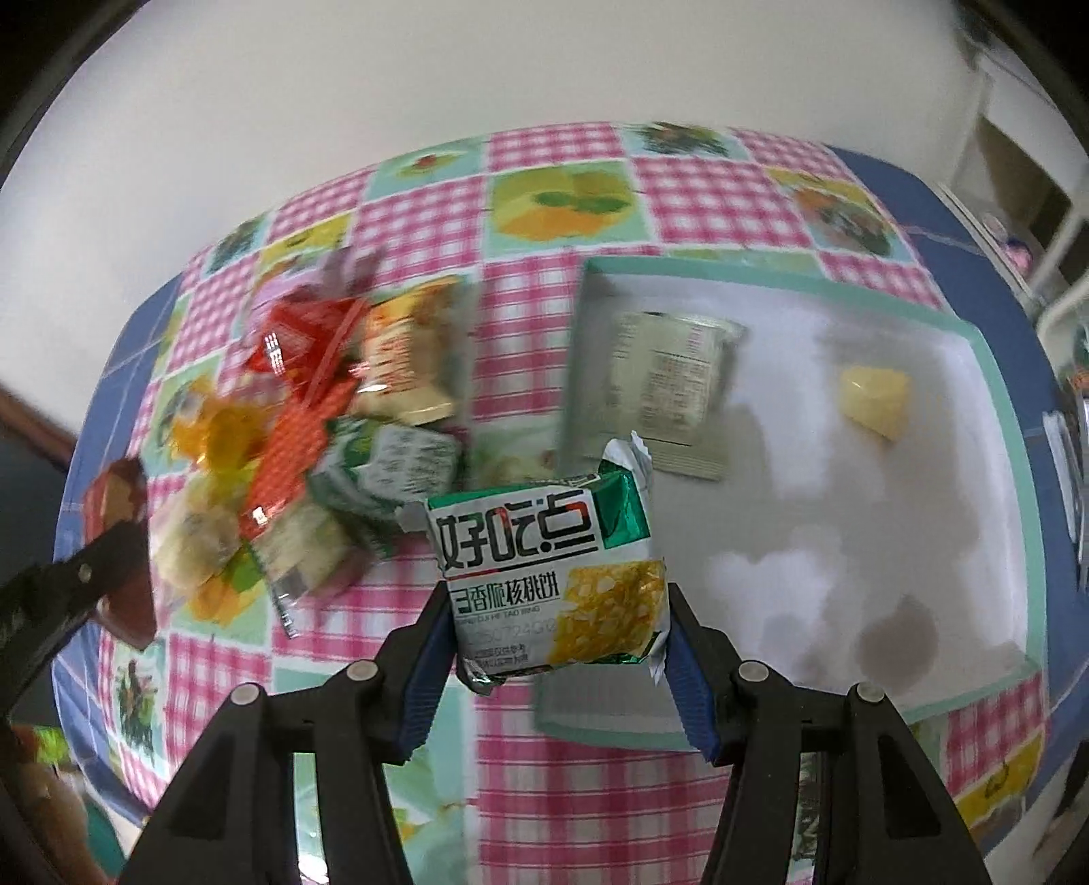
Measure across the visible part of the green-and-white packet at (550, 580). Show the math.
True size ≈ 5.2 cm
Endpoints: (452, 612), (653, 549)
Size in the image = √((653 − 452)² + (612 − 549)²) = 211 px
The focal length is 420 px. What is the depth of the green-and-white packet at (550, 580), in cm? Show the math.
Distance = focal length × true size ÷ size in the image = 420 × 5.2 ÷ 211 = 10.4 cm
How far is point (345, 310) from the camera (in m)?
0.215
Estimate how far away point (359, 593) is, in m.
0.191
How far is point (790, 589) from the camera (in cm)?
16.1
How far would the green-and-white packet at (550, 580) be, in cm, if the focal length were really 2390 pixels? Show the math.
Distance = focal length × true size ÷ size in the image = 2390 × 5.2 ÷ 211 = 58.9 cm
